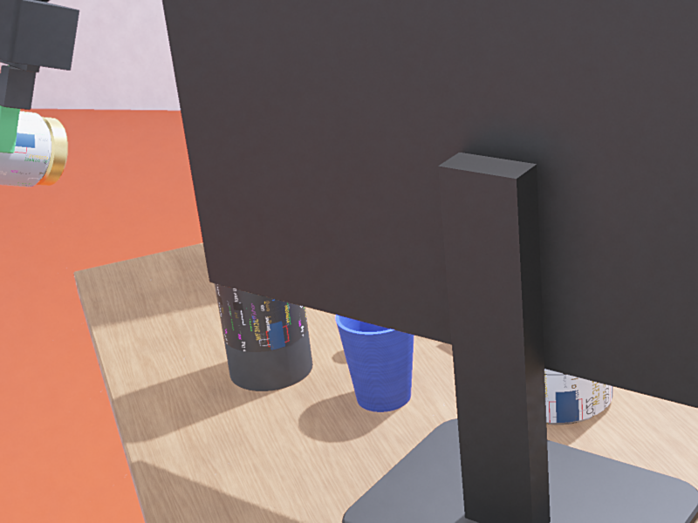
### Along the viewing direction, how far away is the jar at (35, 152) in metres? Number only.
1.012

### Along the viewing direction, how far away is the cup at (378, 363) in metres? Number only.
1.006

### Along the viewing direction, how far away is the surface at (381, 250) in metres? Number only.
0.858

### Along the viewing direction, how far away is the surface at (412, 336) in metres? Number only.
1.015

### Along the viewing direction, how far away is the surface at (133, 417) in metres? Number only.
1.067

### Along the viewing direction, how far away is the surface at (555, 364) in metres? Number only.
0.807

